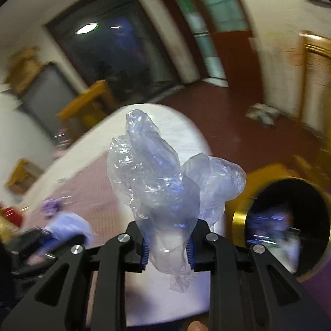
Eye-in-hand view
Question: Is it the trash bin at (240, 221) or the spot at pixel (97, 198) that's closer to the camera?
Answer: The trash bin at (240, 221) is closer to the camera.

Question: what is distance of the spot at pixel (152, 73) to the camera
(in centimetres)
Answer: Looks like 249.6 cm.

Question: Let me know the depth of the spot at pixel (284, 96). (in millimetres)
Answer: That's 1060 mm.

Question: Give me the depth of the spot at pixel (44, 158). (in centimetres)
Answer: I'd estimate 140.9 cm.

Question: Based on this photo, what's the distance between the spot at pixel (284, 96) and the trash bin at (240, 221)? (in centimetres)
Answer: About 146.9 cm, straight-line.

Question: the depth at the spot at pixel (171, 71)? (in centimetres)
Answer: Approximately 247.1 cm.

